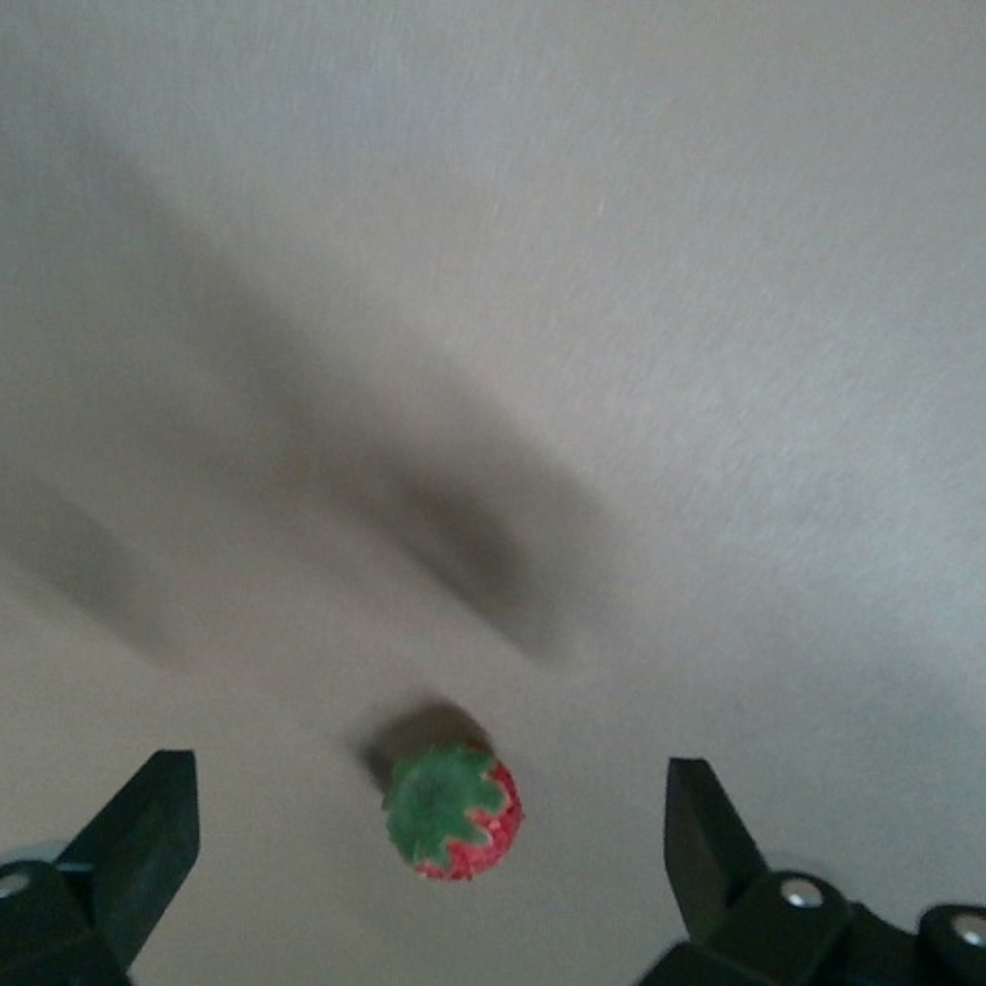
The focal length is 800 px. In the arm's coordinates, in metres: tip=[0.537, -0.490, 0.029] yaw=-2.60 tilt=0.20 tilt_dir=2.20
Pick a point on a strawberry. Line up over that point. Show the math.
Strawberry: pixel (452, 814)
Spot straight below the gripper: (438, 721)
Error right in the picture ≈ 0.003 m
Error up in the picture ≈ -0.016 m
Picture right, in the arm's axes = (cos(yaw), sin(yaw)) = (cos(-2.60), sin(-2.60)) = (-0.857, -0.516)
Picture up, in the arm's axes = (-sin(yaw), cos(yaw)) = (0.516, -0.857)
Move = error right * picture right + error up * picture up = 0.003 * (-0.857, -0.516) + (-0.016) * (0.516, -0.857) = (-0.011, 0.012) m
Target = tip + move = (0.537, -0.490) + (-0.011, 0.012) = (0.526, -0.478) m
Length of the move = sqrt((-0.011)^2 + 0.012^2) = 0.016 m
Lined up before moving (within 0.02 m)? 0.016 < 0.02, so yes
